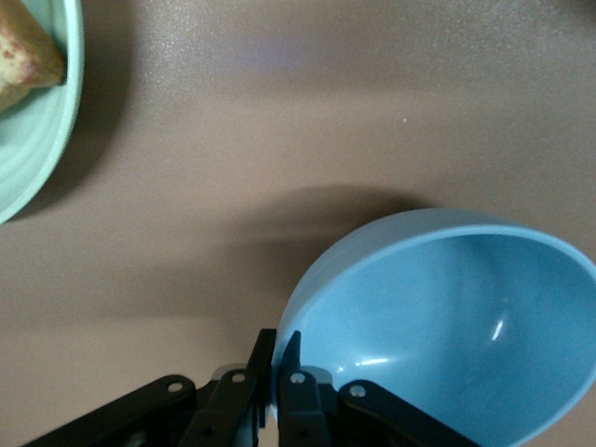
Depth of the blue bowl at <448, 326> from the viewer? Tell me briefly. Answer: Estimated at 175 mm.
Depth of the spot at <381, 415> from the viewer? Tell me briefly. Answer: Estimated at 99 mm.
Depth of the spot at <150, 200> from the viewer? Tell me briefly. Answer: Estimated at 166 mm.
Depth of the spot at <472, 107> from the viewer? Tell me briefly. Answer: Estimated at 150 mm.
